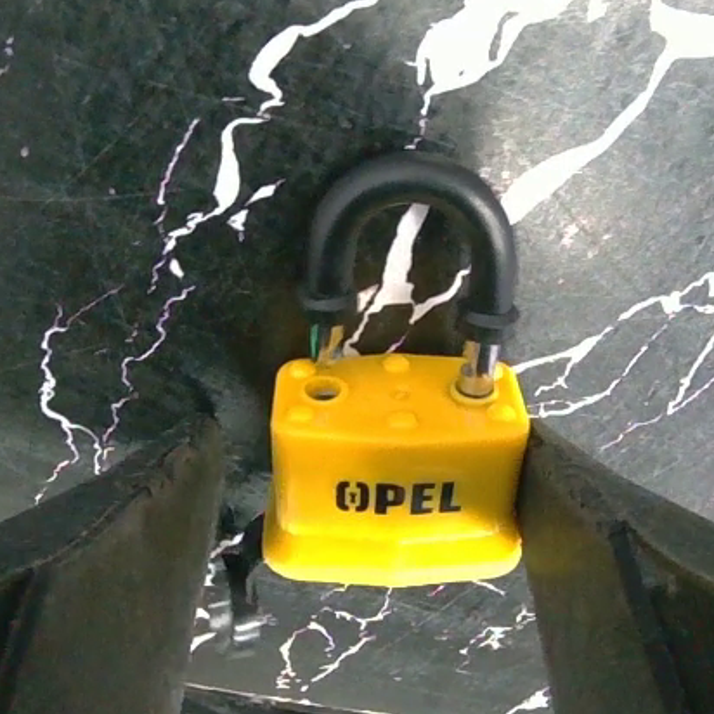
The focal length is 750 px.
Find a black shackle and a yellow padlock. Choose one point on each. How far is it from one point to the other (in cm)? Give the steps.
Black shackle: at (406, 179), depth ≈ 11.5 cm
Yellow padlock: at (401, 427), depth ≈ 12.4 cm
Offset in the image plane ≈ 3.9 cm
Depth offset = 12.4 - 11.5 = 0.9 cm
Straight-line distance = √(offset in the image plane² + depth offset²) = √(3.9² + 0.9²) = 4.0 cm
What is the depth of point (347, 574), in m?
0.131
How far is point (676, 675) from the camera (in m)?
0.070
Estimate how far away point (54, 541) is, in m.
0.083
